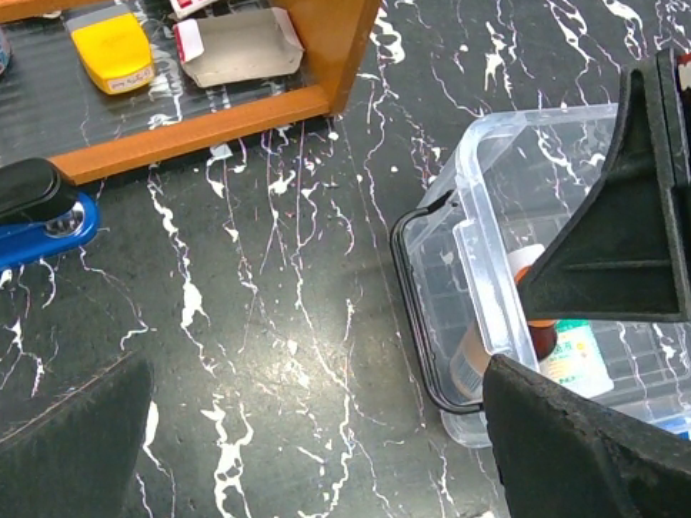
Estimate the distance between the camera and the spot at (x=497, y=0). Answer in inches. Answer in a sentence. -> The depth is 18.6 in.
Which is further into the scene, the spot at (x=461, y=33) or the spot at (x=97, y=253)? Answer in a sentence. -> The spot at (x=461, y=33) is deeper.
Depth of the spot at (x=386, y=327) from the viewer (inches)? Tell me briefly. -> Roughly 14.3 in.
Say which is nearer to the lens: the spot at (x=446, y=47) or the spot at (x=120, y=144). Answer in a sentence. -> The spot at (x=120, y=144) is closest.
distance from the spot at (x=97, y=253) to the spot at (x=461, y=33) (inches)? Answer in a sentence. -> They're about 12.6 in apart.
